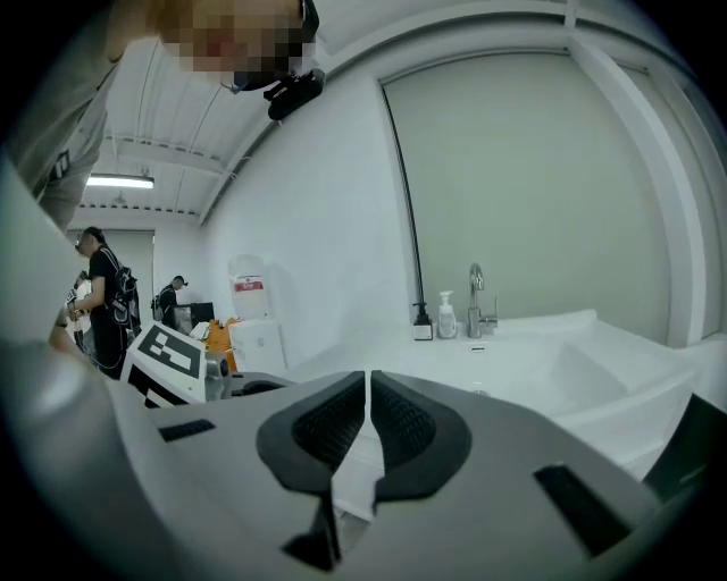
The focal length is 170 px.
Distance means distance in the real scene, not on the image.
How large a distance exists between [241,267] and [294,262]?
0.39m

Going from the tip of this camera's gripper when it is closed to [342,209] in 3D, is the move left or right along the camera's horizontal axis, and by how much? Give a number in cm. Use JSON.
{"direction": "left", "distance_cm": 12.0}

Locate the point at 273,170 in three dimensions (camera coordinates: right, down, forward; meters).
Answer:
(-0.808, -1.041, 1.212)

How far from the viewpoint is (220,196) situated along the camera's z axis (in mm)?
2031

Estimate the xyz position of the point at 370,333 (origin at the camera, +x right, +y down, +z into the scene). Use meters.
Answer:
(0.022, 0.205, 0.808)

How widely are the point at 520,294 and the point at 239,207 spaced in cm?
254.0

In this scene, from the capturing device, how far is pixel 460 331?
59.3 cm

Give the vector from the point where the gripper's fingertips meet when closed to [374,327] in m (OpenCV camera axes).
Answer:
(0.045, 0.125, 0.705)

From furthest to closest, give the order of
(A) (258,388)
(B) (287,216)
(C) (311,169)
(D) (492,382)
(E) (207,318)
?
1. (E) (207,318)
2. (B) (287,216)
3. (C) (311,169)
4. (D) (492,382)
5. (A) (258,388)

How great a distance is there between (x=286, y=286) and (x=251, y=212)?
95.6 cm

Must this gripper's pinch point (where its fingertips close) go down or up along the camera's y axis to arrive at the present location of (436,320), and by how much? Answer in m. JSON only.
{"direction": "down", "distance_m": 0.093}

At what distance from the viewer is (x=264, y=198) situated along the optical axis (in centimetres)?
128.6

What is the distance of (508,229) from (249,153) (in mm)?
2565

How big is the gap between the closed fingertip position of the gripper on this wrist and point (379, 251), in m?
0.71

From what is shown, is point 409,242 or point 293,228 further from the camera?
point 293,228

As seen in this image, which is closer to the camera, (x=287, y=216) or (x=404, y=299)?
(x=404, y=299)

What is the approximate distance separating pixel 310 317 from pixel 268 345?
0.41 metres

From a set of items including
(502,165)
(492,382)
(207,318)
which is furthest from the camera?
(207,318)

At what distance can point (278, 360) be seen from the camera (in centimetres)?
114.0

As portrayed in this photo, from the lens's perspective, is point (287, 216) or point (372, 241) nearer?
point (372, 241)

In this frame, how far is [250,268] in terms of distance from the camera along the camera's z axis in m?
1.06

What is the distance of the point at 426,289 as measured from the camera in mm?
824

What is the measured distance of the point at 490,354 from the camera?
1.533ft

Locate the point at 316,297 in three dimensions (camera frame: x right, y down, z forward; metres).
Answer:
(-0.297, 0.045, 1.000)

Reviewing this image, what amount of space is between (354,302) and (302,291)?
40.4 centimetres

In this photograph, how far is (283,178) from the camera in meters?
1.13

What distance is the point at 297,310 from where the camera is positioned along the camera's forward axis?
1102mm
